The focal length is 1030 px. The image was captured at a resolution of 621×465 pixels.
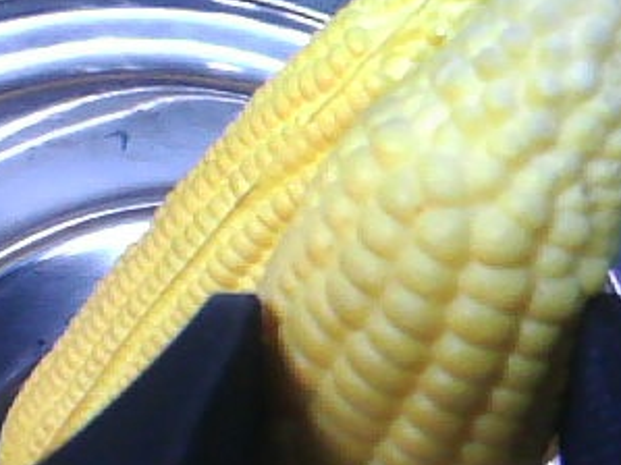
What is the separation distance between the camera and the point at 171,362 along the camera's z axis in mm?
101

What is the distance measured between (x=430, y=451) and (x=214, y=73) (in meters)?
0.159

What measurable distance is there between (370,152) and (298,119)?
103 mm

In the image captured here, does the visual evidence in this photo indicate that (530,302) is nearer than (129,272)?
Yes

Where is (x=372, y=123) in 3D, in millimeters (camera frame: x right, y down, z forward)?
(7, -11, 108)

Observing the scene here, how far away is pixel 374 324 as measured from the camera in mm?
104

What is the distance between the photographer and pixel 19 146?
277 mm

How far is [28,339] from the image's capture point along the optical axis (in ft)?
1.038

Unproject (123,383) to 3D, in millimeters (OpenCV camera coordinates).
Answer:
(-40, 32, 234)

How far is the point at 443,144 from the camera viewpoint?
100 mm

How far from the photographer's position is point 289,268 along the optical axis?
11.2 centimetres

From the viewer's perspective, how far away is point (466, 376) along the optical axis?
104 mm

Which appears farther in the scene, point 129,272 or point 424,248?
point 129,272

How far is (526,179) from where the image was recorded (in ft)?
0.320

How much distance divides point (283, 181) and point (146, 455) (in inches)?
4.98

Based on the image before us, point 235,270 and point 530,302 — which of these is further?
point 235,270

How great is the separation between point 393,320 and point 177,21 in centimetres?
16.1

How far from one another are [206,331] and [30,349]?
0.219m

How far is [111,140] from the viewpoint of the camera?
280 mm

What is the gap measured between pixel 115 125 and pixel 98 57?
0.079 ft

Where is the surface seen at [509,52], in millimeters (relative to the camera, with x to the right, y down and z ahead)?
(20, -18, 99)
